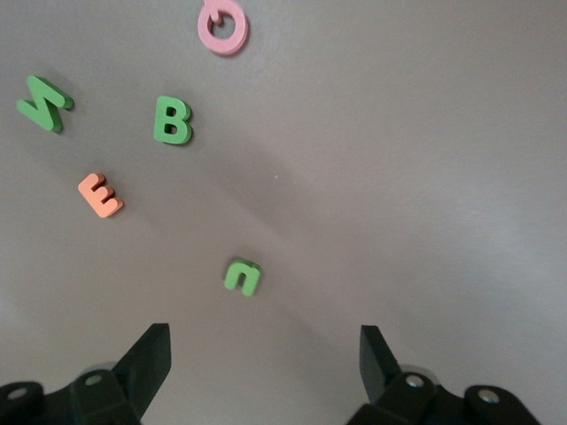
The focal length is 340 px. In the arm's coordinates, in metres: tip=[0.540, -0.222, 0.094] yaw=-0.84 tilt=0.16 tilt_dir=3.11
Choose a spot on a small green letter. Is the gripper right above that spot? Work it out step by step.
Small green letter: at (172, 111)
Going straight down, the gripper lands at: (287, 271)
Error right in the picture ≈ -0.079 m
Error up in the picture ≈ 0.120 m
Picture right, in the arm's axes = (cos(yaw), sin(yaw)) = (cos(-0.84), sin(-0.84)) = (0.667, -0.745)
Picture up, in the arm's axes = (-sin(yaw), cos(yaw)) = (0.745, 0.667)
Move = error right × picture right + error up × picture up = -0.079 × (0.667, -0.745) + 0.120 × (0.745, 0.667) = (0.037, 0.139) m
Target = tip + move = (0.540, -0.222) + (0.037, 0.139) = (0.577, -0.083) m
Length of the move = √(0.037² + 0.139²) = 0.144 m
Lined up (within 0.02 m)? 0.144 ≥ 0.02, so no
